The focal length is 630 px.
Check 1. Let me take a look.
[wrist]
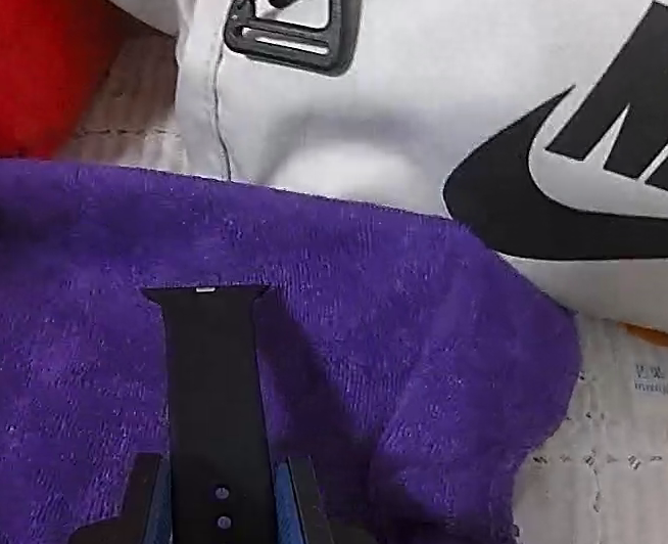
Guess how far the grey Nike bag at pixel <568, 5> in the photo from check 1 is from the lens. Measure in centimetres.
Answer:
Approximately 12.1 centimeters
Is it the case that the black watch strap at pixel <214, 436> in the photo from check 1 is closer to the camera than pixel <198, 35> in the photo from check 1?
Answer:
Yes
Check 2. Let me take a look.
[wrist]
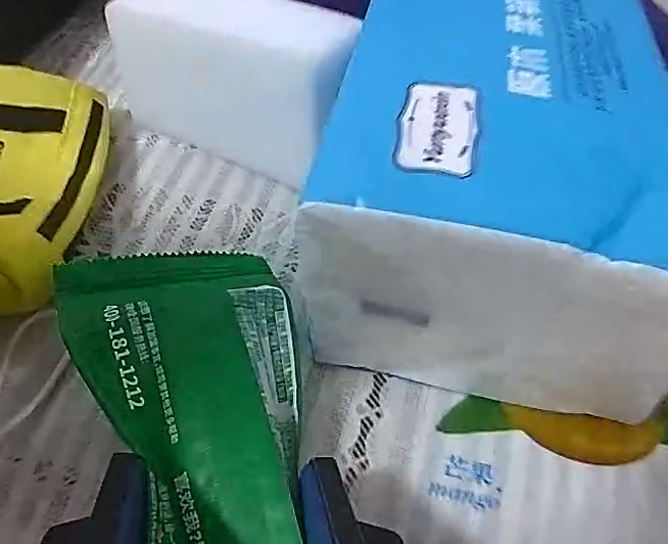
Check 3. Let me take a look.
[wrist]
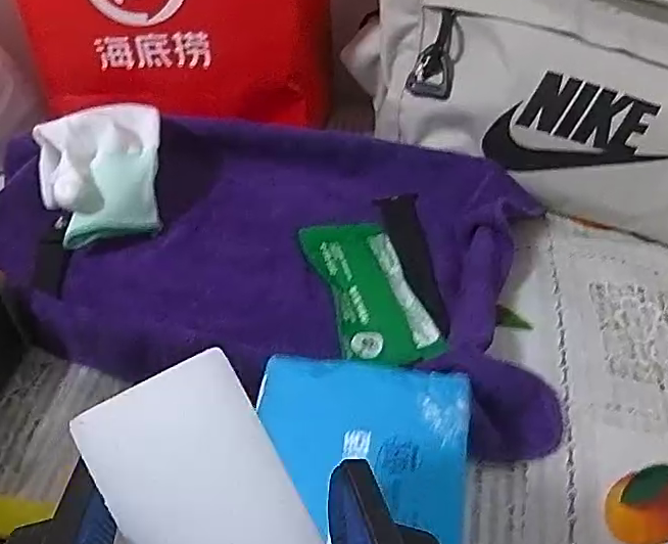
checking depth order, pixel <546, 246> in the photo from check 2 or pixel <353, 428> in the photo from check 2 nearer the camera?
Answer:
Pixel <546, 246> in the photo from check 2
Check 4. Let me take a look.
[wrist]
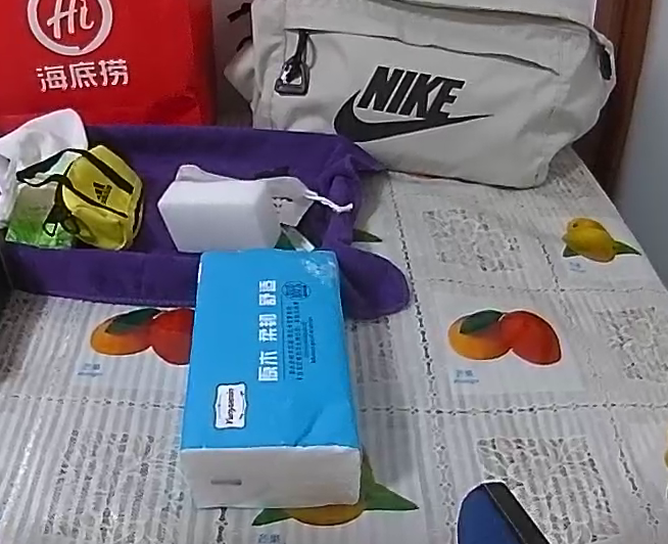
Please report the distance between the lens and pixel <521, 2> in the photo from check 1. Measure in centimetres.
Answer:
Approximately 12.3 centimeters
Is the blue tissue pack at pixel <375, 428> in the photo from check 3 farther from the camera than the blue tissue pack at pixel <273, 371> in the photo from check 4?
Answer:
No
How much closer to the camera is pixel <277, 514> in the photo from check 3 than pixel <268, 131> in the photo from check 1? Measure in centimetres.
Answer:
5.5 centimeters
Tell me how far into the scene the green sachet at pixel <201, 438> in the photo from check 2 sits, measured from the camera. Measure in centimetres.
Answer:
Approximately 11.8 centimeters
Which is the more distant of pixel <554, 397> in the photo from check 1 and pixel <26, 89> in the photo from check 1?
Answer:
Pixel <26, 89> in the photo from check 1
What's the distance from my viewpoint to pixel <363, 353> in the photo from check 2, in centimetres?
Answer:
Approximately 14.6 centimeters
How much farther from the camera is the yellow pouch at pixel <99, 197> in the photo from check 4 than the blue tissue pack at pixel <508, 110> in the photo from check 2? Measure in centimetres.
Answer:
35.9 centimeters
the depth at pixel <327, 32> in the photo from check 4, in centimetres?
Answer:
Approximately 55.9 centimeters
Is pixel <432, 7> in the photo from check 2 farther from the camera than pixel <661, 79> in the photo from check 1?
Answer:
Yes
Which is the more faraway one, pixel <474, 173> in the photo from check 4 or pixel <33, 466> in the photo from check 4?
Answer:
Pixel <474, 173> in the photo from check 4
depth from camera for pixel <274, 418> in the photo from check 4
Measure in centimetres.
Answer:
Approximately 29.8 centimeters
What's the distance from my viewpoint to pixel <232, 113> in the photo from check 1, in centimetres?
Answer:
Approximately 16.2 centimeters
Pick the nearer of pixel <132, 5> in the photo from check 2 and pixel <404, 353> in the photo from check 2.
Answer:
Pixel <404, 353> in the photo from check 2
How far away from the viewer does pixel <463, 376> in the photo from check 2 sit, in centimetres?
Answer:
Approximately 14.4 centimeters
